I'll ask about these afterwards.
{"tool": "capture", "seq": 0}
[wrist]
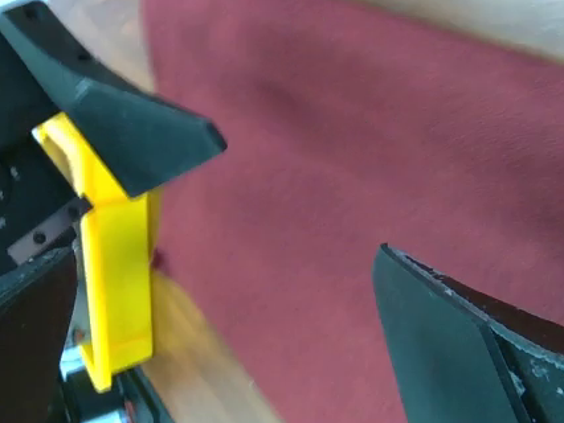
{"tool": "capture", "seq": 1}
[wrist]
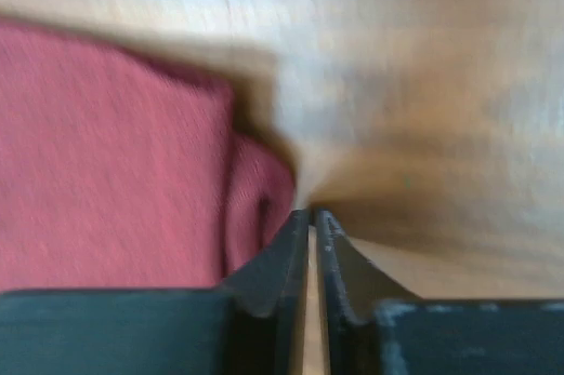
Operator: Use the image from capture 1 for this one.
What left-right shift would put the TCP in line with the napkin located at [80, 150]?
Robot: left by 3.7 inches
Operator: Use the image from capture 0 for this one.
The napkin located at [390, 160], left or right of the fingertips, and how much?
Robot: right by 2.6 inches
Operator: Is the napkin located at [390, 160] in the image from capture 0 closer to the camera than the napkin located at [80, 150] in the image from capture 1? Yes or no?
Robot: no
